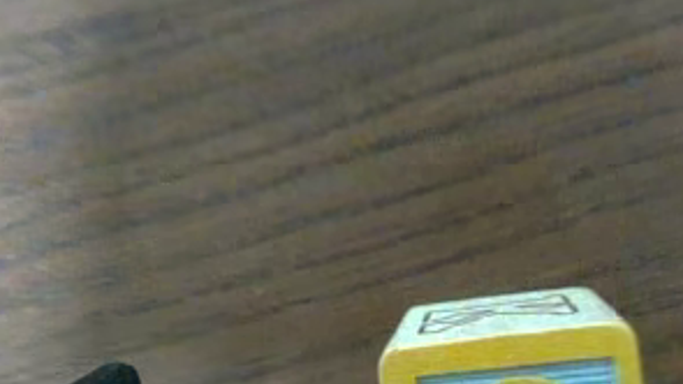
camera-to-pixel (450, 244) distance	11.5 centimeters.
pixel (165, 70)–pixel (12, 139) distance	2.7 centimeters.
pixel (21, 174) → pixel (325, 234) length	4.9 centimeters.
range to pixel (457, 306)	10.9 centimeters.
pixel (12, 139) camera range	12.8 centimeters.
pixel (325, 234) camera depth	11.9 centimeters.
pixel (165, 70) distance from lens	12.4 centimeters.
camera depth of pixel (21, 174)	12.8 centimeters.
